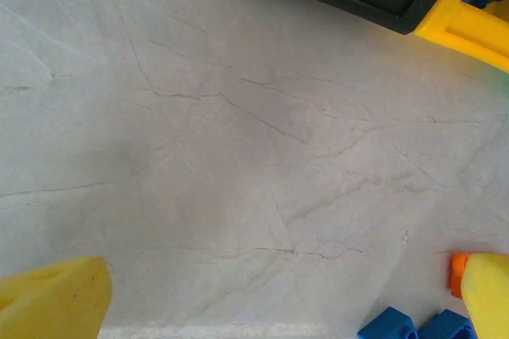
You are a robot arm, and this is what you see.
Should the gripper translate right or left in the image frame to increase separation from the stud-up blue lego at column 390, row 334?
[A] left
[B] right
[A] left
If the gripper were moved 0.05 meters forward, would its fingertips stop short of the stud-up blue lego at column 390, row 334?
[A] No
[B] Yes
[B] Yes
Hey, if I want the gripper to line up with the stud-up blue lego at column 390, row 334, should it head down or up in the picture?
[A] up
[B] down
[B] down
